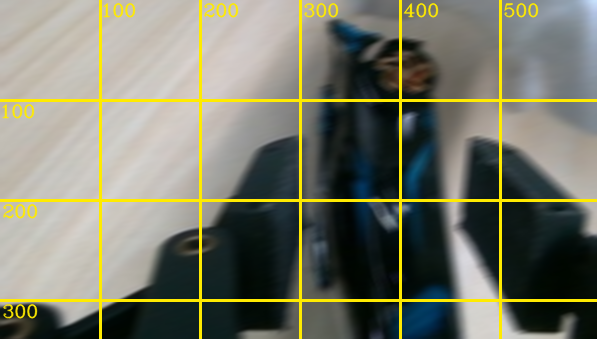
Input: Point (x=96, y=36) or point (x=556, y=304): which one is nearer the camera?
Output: It looks like point (x=556, y=304) is nearer.
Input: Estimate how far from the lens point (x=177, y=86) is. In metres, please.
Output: The camera is 0.207 metres from point (x=177, y=86).
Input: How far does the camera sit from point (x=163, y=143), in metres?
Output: It's about 0.194 metres away.
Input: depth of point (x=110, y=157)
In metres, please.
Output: The camera is 0.191 metres from point (x=110, y=157).
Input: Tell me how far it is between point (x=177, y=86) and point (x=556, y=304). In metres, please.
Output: It's about 0.181 metres.
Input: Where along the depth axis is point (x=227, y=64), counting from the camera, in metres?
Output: It's 0.213 metres away.
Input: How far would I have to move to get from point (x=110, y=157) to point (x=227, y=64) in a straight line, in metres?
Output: Looks like 0.068 metres.
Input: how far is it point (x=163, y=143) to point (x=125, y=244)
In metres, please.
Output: They're about 0.045 metres apart.
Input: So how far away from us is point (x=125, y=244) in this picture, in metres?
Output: Close to 0.175 metres.
